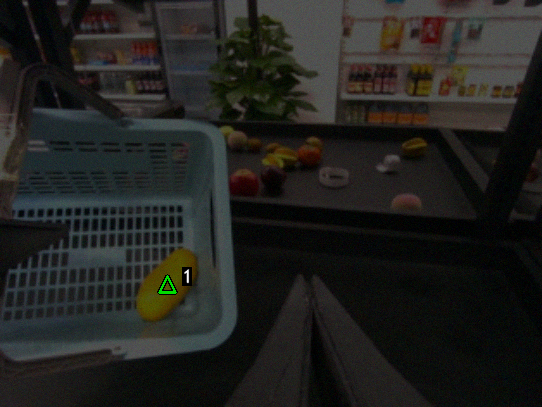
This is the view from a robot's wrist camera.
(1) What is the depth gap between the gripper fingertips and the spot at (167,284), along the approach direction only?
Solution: About 30.3 cm.
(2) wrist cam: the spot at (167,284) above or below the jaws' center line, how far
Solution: 28.3 cm down.
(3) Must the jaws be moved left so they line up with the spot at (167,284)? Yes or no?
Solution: Yes.
